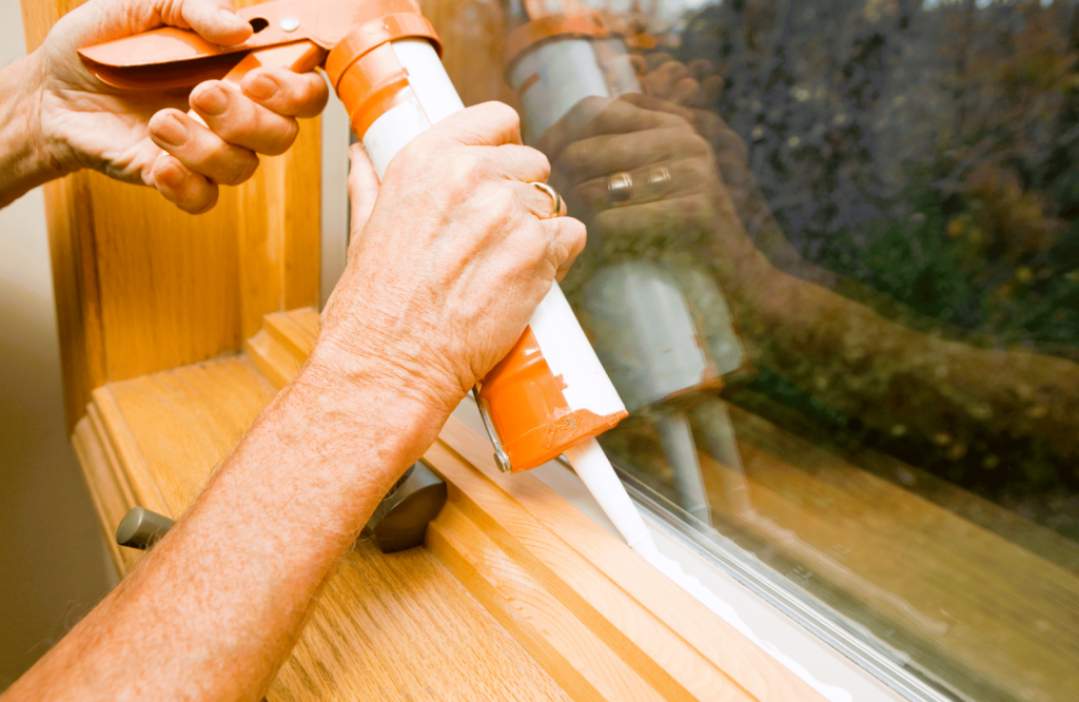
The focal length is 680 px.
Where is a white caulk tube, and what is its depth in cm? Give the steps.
Location: (551, 344)
Edge pixels: (361, 28), (638, 517)
Span in the image = √((638 − 361)² + (517 − 28)²) = 562 px
Physical span ≈ 27.0 cm
Depth = focal length × physical span / span in the image = 680 × 27.0 / 562 = 32.7 cm
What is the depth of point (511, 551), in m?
0.338
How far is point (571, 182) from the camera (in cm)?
42.3
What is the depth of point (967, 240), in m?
0.249
